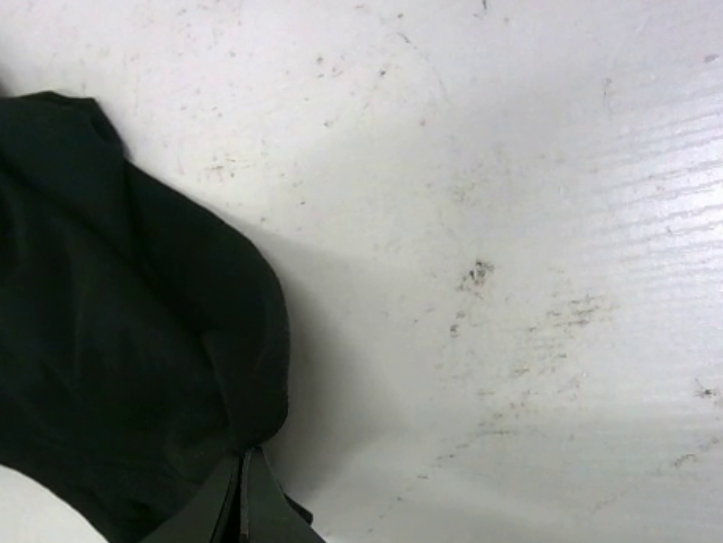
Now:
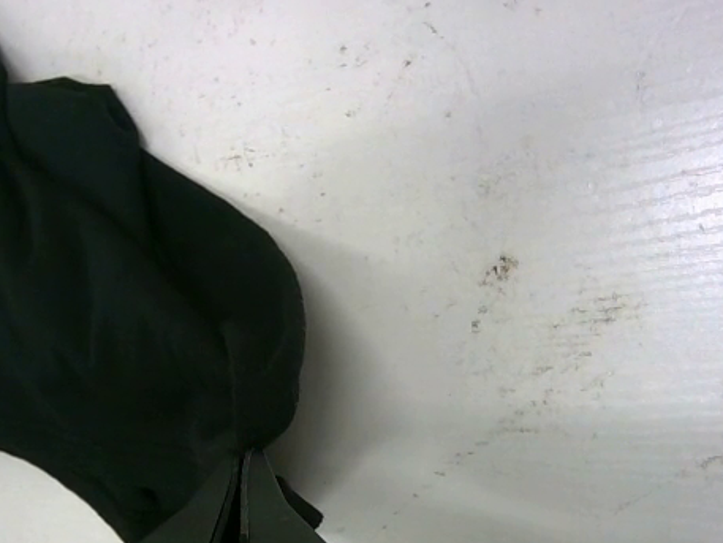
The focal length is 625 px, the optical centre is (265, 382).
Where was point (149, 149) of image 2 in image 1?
[133, 161]
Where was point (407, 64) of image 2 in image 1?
[382, 73]
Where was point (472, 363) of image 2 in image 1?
[451, 367]
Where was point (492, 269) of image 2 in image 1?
[469, 274]
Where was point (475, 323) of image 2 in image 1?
[453, 327]
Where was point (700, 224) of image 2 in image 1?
[667, 226]
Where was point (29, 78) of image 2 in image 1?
[15, 92]
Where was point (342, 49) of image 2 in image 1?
[319, 60]
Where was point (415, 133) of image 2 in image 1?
[391, 142]
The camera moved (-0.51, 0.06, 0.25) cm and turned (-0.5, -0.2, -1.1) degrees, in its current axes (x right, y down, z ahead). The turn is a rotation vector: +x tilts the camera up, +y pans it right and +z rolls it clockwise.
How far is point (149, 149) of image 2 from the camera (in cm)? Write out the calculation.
Match in image 1: (133, 161)
Lens distortion: small
With the camera's turn undone = (133, 161) rotated by (0.5, 0.2, 1.1) degrees = (139, 153)
Parallax in x = 139 - 149 = -10 px
Pixels from centre = 139 - 265 = -126 px
Depth = (focal length * move right - pixels from centre * move ahead) / parallax = (625 * (-0.51) - (-126) * 0.25) / (-10) = (-318.75 - (-31.5)) / (-10) = -287.25 / (-10) = 28.7 cm
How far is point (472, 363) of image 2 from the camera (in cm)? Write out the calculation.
Match in image 1: (451, 367)
Lens distortion: small
With the camera's turn undone = (451, 367) rotated by (0.5, 0.2, 1.1) degrees = (454, 365)
Parallax in x = 454 - 472 = -18 px
Pixels from centre = 454 - 265 = 189 px
Depth = (focal length * move right - pixels from centre * move ahead) / parallax = (625 * (-0.51) - 189 * 0.25) / (-18) = (-318.75 - 47.25) / (-18) = -366 / (-18) = 20.3 cm
